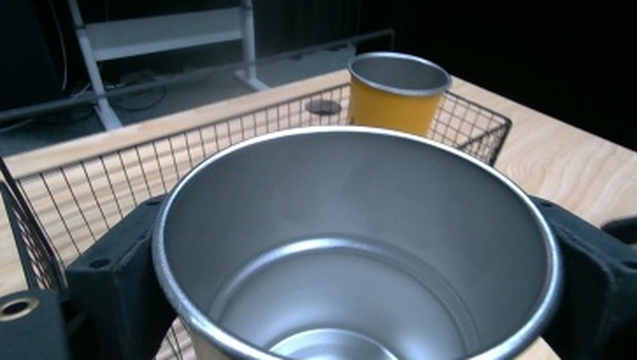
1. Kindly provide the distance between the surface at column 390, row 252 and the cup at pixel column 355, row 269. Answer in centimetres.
1.4 centimetres
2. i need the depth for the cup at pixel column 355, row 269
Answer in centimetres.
12.9 centimetres
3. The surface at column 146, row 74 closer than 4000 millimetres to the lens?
yes
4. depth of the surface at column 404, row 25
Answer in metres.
1.431 metres
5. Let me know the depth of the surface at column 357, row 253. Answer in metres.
0.128 metres
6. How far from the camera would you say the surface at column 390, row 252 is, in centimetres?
12.3 centimetres
